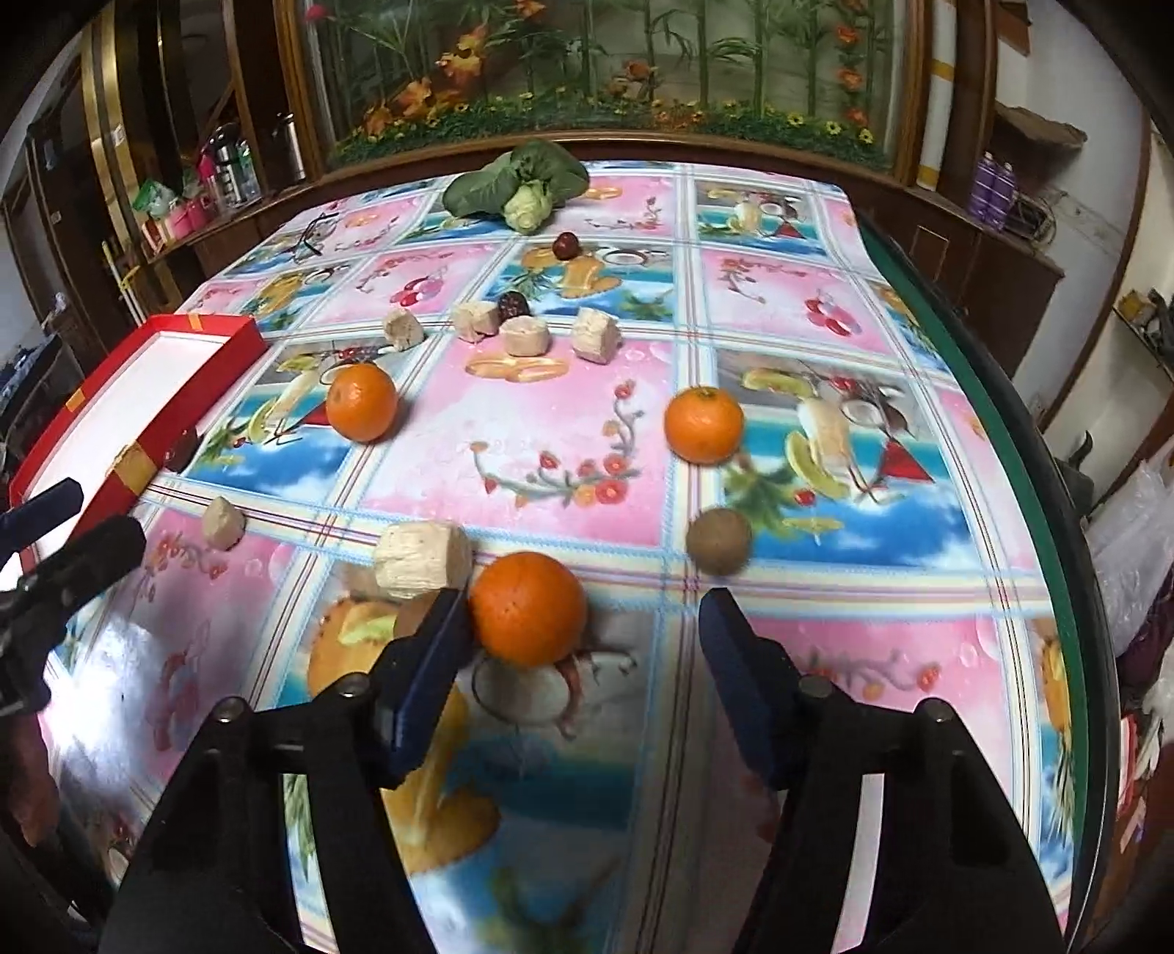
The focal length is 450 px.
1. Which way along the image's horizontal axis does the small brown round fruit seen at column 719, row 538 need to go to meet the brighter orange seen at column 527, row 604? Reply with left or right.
left
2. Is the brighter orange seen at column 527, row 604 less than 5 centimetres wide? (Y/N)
Y
